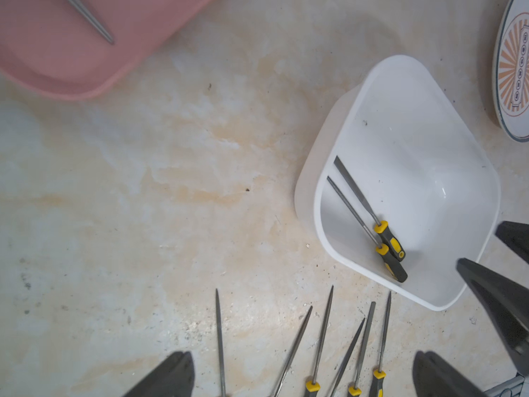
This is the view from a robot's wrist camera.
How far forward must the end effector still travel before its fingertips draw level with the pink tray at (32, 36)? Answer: 0.106 m
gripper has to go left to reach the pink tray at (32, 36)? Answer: yes
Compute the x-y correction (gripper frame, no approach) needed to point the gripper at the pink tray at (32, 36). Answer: left: 0.152 m, then up: 0.115 m
